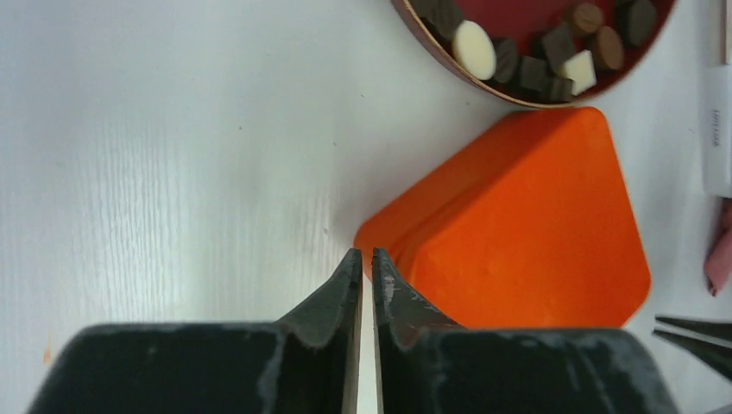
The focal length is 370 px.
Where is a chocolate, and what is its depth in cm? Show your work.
Location: (606, 43)
Endpoints: (600, 29), (614, 70)
Size in the image = sqrt((614 - 600)^2 + (70 - 29)^2) = 43 px
True size ≈ 3.4 cm
Depth = focal length * true size / size in the image = 370 * 3.4 / 43 = 29.3 cm
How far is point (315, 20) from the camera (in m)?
0.224
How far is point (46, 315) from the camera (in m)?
0.195
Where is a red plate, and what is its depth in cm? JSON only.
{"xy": [514, 19], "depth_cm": 27.0}
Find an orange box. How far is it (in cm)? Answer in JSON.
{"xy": [507, 236], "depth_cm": 22.4}
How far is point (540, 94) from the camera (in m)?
0.278
